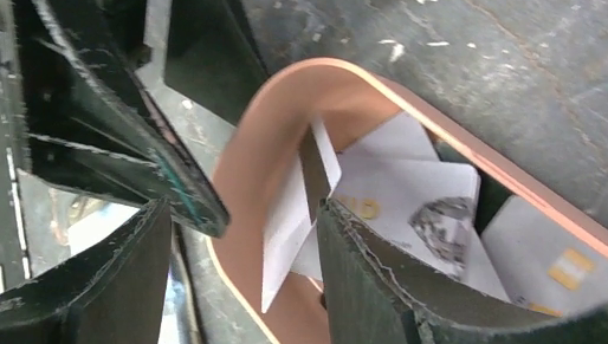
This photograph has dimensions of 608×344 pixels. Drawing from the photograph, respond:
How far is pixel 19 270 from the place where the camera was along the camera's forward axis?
1.302ft

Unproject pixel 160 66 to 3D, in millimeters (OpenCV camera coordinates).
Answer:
(-89, -65, 306)

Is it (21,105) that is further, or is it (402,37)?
(402,37)

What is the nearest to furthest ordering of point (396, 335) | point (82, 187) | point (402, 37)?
point (396, 335) → point (82, 187) → point (402, 37)

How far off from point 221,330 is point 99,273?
193 mm

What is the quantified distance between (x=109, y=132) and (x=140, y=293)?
3.75 inches

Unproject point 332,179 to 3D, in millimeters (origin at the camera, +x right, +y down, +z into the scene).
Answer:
(10, 2, 186)

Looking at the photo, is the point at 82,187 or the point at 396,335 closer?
the point at 396,335

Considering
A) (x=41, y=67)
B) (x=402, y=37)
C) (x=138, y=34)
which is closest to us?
(x=41, y=67)

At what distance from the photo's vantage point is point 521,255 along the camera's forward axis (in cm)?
18.3

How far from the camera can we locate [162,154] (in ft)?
0.57

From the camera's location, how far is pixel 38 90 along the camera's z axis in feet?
0.55

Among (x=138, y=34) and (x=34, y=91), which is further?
(x=138, y=34)

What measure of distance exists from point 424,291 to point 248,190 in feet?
0.48

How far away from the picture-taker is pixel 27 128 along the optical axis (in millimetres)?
172

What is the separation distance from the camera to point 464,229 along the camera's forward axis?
18.7 cm

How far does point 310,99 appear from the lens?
0.21 m

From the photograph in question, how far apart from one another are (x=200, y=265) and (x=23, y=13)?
0.553 feet

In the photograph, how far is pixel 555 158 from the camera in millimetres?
184

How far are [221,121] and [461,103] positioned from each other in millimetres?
127

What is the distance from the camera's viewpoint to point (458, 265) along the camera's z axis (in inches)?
7.42

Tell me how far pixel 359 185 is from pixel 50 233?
268 mm

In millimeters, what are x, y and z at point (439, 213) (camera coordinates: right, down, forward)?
(49, 15, 196)
